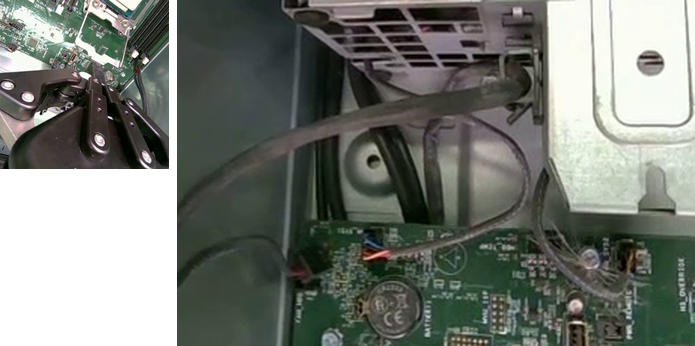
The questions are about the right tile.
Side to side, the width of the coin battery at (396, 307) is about 0.02 meters.
